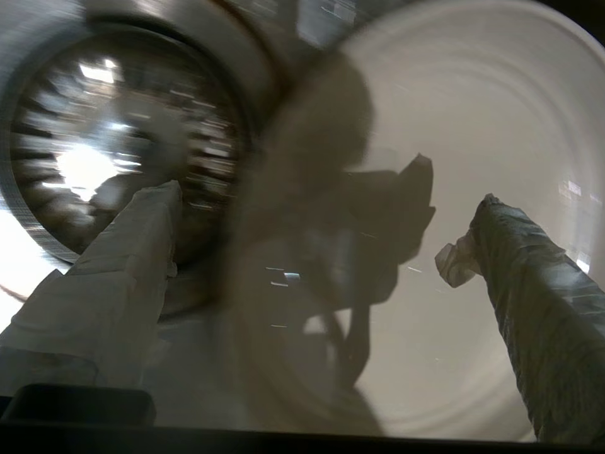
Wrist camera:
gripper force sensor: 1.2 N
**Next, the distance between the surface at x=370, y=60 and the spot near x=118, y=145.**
The distance is about 3.7 in.

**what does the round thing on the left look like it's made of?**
it looks like it's made of shiny metal.

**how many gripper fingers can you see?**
there are two gripper fingers in view.

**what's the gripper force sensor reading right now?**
the gripper force sensor reads 1.2 N.

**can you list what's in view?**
i can see a big pale round dish or bowl, a shiny round metal thing, and two wrapped gripper fingers.

